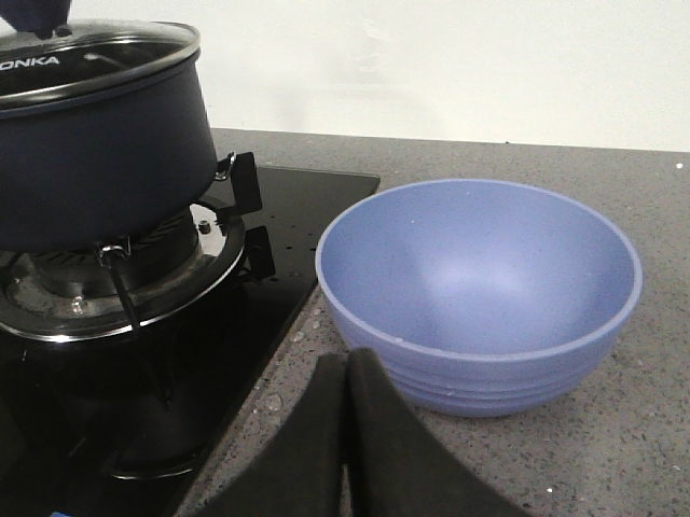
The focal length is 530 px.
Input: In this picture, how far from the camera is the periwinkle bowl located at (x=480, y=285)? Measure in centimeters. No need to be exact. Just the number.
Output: 32
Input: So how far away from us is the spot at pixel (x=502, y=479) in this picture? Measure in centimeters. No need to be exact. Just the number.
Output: 23
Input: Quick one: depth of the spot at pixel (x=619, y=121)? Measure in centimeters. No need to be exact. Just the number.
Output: 50
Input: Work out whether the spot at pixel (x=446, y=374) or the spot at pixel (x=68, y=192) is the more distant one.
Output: spot at pixel (x=68, y=192)
